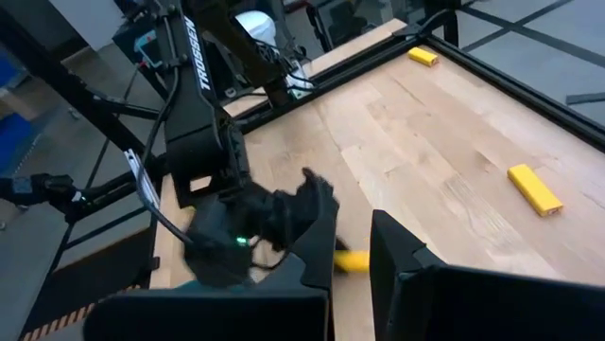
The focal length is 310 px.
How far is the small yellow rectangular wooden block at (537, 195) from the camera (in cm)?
38.0
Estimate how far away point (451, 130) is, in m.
0.522
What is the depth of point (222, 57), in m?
2.752
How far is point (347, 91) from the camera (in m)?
0.716
